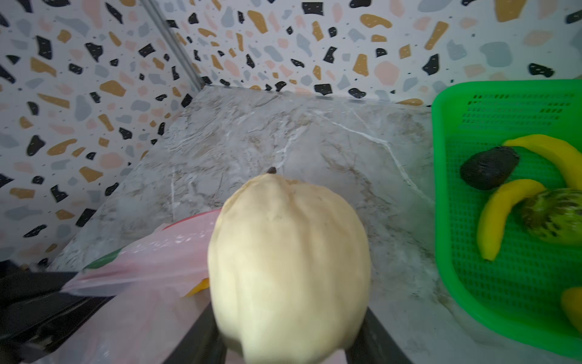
Input: Give a pixel on a banana, and its distance along the optical axis in m.
Output: 500,217, 0.302m
